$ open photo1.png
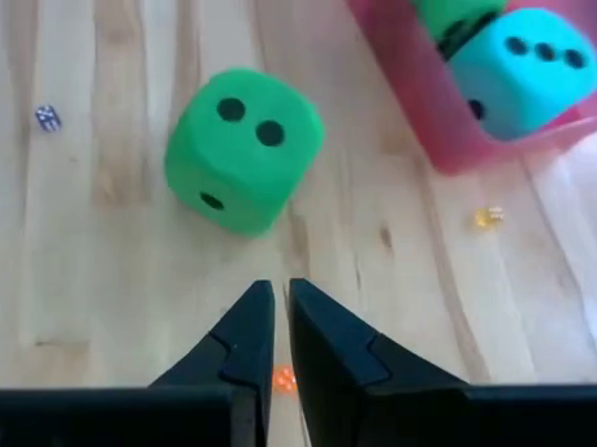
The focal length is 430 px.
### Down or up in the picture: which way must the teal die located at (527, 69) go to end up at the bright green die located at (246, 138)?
down

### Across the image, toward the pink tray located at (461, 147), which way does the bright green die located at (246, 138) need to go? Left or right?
right

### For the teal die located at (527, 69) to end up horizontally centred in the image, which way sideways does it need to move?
left

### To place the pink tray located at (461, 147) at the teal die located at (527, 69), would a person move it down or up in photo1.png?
up

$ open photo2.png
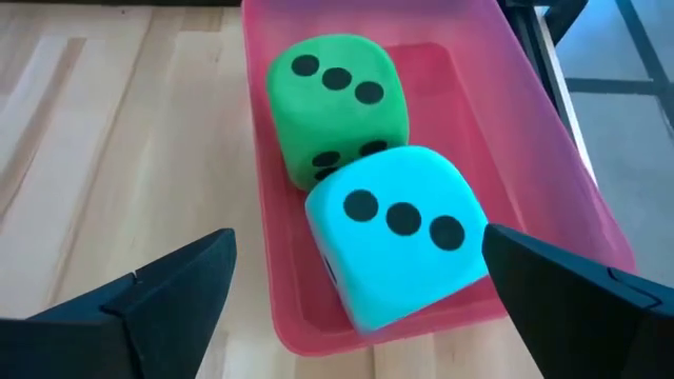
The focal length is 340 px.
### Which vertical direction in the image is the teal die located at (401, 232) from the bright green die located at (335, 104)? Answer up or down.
down

